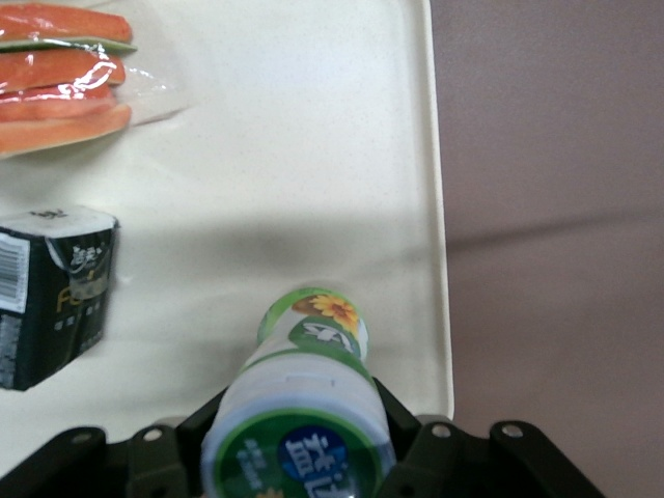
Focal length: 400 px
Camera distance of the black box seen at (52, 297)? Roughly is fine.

7 inches

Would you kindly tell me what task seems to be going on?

The gripper seems to be picking up or placing a white and green container on a tray.

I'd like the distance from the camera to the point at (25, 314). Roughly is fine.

6 inches

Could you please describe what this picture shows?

A black gripper holds a white and green container over a pale tray that also has a black package and some orange sticks in clear plastic wrapping on it.

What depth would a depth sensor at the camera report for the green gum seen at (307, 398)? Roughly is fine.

4 inches

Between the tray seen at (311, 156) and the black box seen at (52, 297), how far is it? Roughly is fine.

5 inches

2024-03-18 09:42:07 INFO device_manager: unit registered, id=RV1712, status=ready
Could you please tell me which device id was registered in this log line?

The registered device id is RV1712.

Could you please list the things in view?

In view are a black gripper, a white and green container, a black package with a barcode, orange sticks in clear plastic, a pale tray and a brownish surface.

